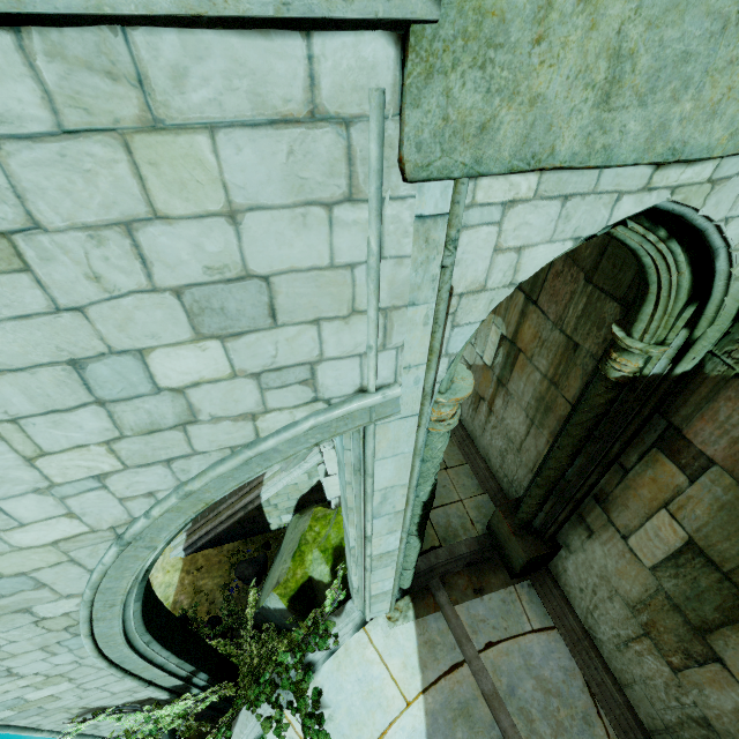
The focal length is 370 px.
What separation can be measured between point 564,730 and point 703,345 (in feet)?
19.2

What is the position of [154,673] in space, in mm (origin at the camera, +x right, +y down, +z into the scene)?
(-2914, 4117, 5000)

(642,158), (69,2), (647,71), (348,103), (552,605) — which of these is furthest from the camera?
(552,605)

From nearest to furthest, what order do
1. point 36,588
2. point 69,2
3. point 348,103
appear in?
1. point 69,2
2. point 348,103
3. point 36,588

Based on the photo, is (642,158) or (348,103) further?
(642,158)

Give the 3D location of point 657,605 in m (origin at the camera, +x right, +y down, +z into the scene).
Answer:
(3.66, 3.00, 4.69)

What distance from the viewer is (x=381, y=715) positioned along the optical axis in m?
5.52

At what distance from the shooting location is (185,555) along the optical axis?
10.4 m

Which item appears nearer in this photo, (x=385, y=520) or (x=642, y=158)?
(x=642, y=158)

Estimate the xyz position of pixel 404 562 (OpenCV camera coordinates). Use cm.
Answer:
(56, 310, 592)

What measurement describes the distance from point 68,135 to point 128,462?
1.80 m

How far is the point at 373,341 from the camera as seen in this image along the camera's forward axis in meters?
2.19

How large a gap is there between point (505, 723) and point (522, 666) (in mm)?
810

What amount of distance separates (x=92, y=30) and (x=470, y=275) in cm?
179

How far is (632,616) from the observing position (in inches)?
202

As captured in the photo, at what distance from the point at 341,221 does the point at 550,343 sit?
494cm

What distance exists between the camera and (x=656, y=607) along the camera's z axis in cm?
471

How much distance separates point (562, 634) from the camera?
6.23 m

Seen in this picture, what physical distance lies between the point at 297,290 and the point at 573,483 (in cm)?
521

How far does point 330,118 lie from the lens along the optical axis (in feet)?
4.69

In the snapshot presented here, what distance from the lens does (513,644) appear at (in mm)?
6160

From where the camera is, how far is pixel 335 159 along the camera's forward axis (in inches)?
59.7

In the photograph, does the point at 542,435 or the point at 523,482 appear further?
the point at 523,482
